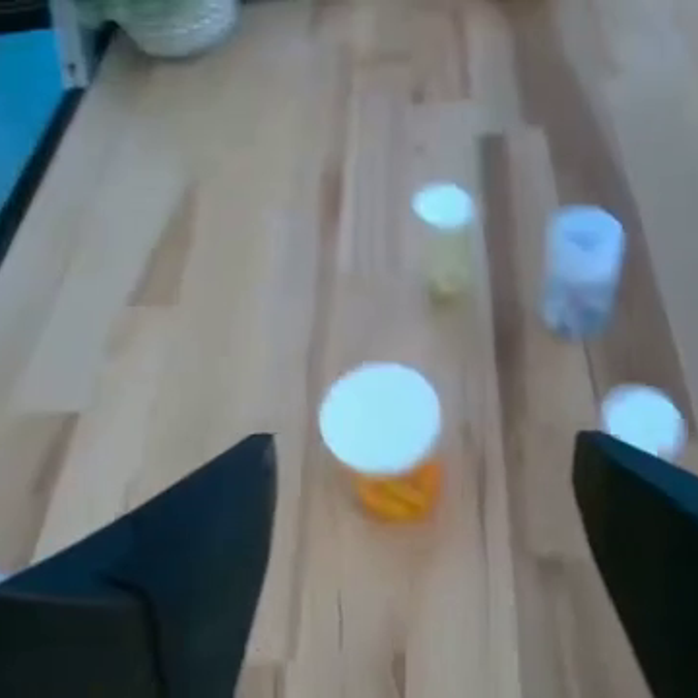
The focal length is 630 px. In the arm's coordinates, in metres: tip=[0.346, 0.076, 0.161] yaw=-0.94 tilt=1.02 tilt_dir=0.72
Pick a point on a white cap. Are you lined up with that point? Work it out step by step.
White cap: at (382, 437)
Spot straight below the gripper: (465, 663)
Offset right in the image ≈ -0.023 m
Offset up in the image ≈ 0.064 m
Image right, in the arm's axes = (cos(yaw), sin(yaw)) = (cos(-0.94), sin(-0.94)) = (0.590, -0.808)
Image up, in the arm's axes = (-sin(yaw), cos(yaw)) = (0.808, 0.590)
Move = offset right · image right + offset up · image up = -0.023 · (0.590, -0.808) + 0.064 · (0.808, 0.590) = (0.038, 0.056) m
New position = tip + move = (0.346, 0.076) + (0.038, 0.056) = (0.384, 0.132) m
Length of the move = √(0.038² + 0.056²) = 0.068 m
Lined up (within 0.02 m)? 0.068 ≥ 0.02, so no
